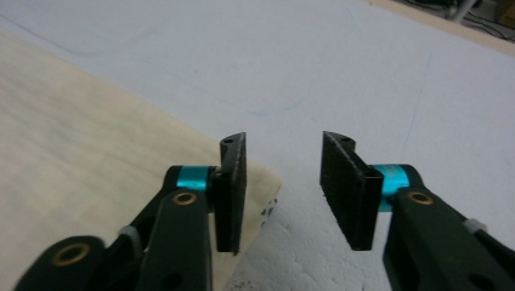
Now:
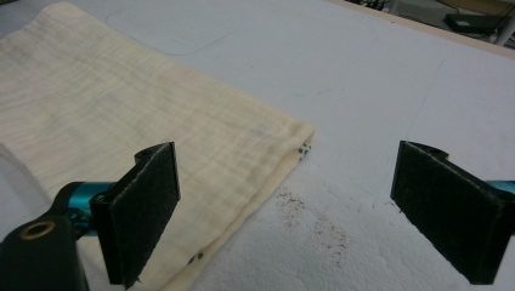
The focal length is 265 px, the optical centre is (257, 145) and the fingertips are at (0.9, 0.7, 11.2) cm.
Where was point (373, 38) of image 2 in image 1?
[349, 26]
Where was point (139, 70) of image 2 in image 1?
[20, 87]
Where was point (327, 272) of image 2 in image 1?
out of view
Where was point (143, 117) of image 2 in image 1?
[23, 168]
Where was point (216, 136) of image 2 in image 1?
[140, 198]
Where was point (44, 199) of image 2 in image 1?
out of view
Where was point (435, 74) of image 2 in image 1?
[423, 75]
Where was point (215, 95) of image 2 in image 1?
[137, 127]
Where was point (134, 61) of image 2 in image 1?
[12, 71]
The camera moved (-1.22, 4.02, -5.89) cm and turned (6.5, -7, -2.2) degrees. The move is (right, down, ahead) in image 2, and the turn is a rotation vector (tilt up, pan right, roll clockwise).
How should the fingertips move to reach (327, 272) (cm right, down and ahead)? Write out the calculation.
Same point in image 1: out of view, so can't triangulate
Depth ≈ 13.5 cm
Right of the camera = (x - centre x) * depth / focal length = (327 - 257) * 13.5 / 265 = 3.6 cm
Down from the camera = (y - centre y) * depth / focal length = (272 - 145) * 13.5 / 265 = 6.5 cm
From the fingertips = (right, down, depth) - fingertips = (3.6, 6.5, 13.5) - (0.9, 0.7, 11.2) = (2.7, 5.8, 2.3) cm
Between the fingers? no
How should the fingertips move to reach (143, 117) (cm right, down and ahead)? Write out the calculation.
Same point in image 1: (23, 168)
Lens distortion: small
With the camera's turn undone = (23, 168) rotated by (-6.5, 7, 2.2) degrees = (71, 187)
Shift in x = 71 - 143 = -72 px
Pixels from centre = 71 - 257 = -186 px
Depth = (focal length * move right - pixels from centre * move ahead) / shift = (265 * (-1.22) - (-186) * (-5.89)) / (-72) = (-323.3 - 1095.54) / (-72) = -1418.84 / (-72) = 19.7 cm
Right of the camera = (x - centre x) * depth / focal length = (143 - 257) * 19.7 / 265 = -8.5 cm
Down from the camera = (y - centre y) * depth / focal length = (117 - 145) * 19.7 / 265 = -2.1 cm
From the fingertips = (right, down, depth) - fingertips = (-8.5, -2.1, 19.7) - (0.9, 0.7, 11.2) = (-9.4, -2.8, 8.5) cm
Between the fingers? no
